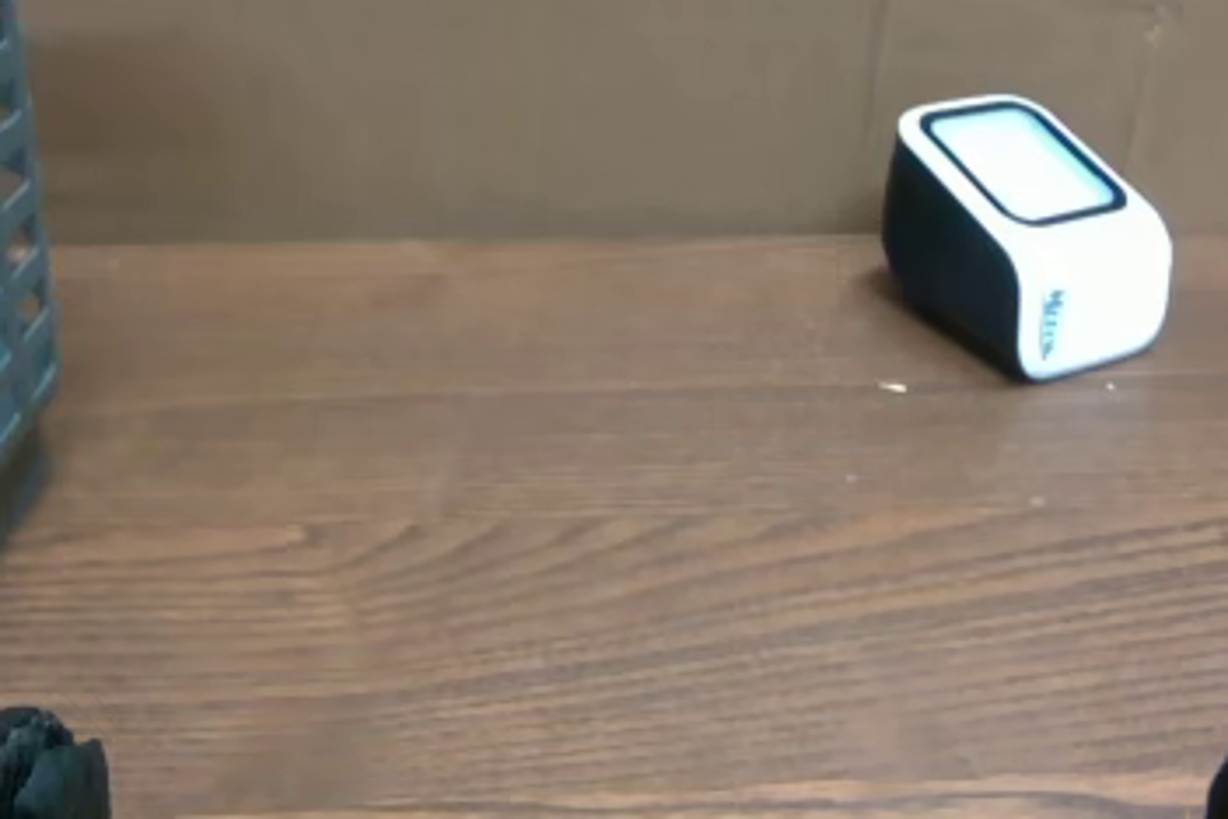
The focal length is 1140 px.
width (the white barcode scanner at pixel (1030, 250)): 0.141 m
